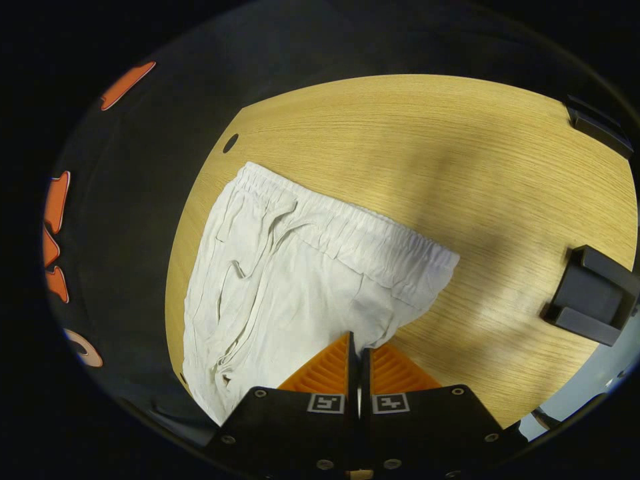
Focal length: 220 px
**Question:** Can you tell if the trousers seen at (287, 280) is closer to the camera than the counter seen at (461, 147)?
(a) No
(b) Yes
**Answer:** (a)

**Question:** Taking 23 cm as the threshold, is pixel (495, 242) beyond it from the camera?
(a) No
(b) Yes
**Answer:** (a)

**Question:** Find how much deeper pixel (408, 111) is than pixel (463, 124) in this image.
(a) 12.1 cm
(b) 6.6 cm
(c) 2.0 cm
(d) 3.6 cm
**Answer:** (d)

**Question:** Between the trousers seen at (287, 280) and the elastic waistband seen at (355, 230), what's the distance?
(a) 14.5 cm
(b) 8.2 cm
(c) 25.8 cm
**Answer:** (b)

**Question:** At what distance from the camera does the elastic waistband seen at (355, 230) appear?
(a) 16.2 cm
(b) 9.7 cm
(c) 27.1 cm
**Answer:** (a)

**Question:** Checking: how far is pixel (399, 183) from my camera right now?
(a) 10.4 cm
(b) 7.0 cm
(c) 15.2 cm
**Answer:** (c)

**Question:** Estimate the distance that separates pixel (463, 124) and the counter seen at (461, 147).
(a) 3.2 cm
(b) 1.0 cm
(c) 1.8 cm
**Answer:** (a)

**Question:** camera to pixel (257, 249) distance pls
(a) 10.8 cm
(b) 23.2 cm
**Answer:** (b)

